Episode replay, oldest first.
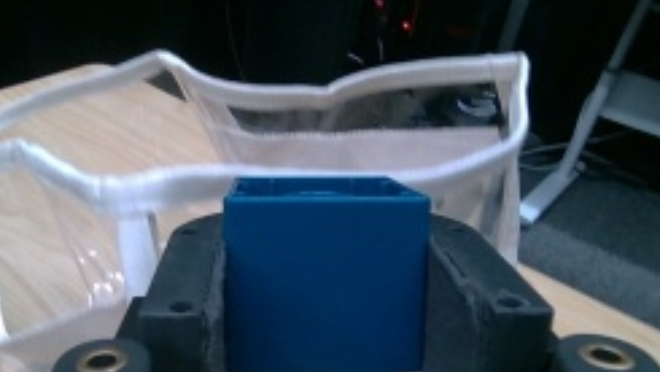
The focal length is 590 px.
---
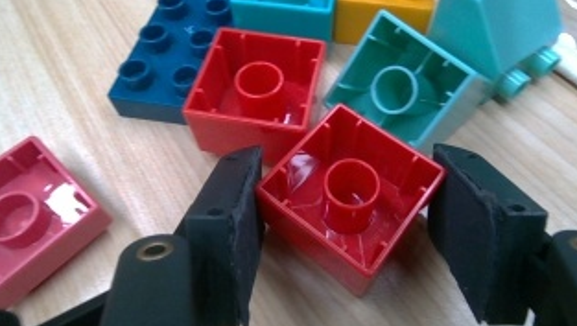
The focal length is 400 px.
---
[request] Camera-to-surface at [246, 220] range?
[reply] 75 millimetres
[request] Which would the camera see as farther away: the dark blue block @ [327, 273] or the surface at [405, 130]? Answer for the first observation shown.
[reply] the surface at [405, 130]
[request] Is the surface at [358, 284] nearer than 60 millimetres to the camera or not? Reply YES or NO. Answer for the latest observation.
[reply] NO
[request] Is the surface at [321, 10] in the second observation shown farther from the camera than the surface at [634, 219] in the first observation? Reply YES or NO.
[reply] NO
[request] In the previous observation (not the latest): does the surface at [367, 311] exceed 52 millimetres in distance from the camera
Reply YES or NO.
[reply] YES
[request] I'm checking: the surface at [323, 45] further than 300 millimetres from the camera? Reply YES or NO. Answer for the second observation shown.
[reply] NO
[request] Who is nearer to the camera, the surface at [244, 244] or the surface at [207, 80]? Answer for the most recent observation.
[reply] the surface at [244, 244]
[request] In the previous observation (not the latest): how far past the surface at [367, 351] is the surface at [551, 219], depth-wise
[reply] 1682 millimetres
